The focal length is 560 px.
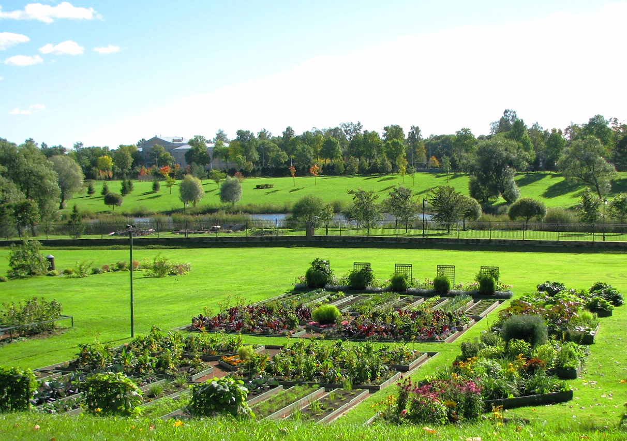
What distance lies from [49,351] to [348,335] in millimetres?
7505

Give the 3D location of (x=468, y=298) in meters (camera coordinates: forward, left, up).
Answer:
(18.48, -5.14, -2.58)

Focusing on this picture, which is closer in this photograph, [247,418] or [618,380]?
[247,418]

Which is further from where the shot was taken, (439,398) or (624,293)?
(624,293)

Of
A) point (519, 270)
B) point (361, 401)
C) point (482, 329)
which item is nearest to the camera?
point (361, 401)

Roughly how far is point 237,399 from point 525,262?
24299 mm

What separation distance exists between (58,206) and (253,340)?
63927mm

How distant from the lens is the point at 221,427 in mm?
6723

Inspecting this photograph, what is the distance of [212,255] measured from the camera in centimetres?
3559

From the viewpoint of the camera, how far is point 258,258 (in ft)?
109

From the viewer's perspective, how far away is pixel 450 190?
45.6 meters

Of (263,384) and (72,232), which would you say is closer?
(263,384)

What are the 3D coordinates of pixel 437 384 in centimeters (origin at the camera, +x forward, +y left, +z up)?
(858, -191, -252)

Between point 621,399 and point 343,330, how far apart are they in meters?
7.01

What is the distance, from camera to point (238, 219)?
55312 mm

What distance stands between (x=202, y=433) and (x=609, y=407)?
20.6 ft

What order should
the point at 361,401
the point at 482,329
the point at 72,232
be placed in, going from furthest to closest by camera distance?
the point at 72,232 > the point at 482,329 > the point at 361,401

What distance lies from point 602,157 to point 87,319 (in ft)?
216

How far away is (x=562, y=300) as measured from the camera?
1428 centimetres

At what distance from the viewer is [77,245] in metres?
42.4

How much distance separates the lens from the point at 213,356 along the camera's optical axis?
12469 millimetres

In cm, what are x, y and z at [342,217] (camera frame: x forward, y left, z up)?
(5962, -313, 30)

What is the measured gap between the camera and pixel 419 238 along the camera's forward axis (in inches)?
1495
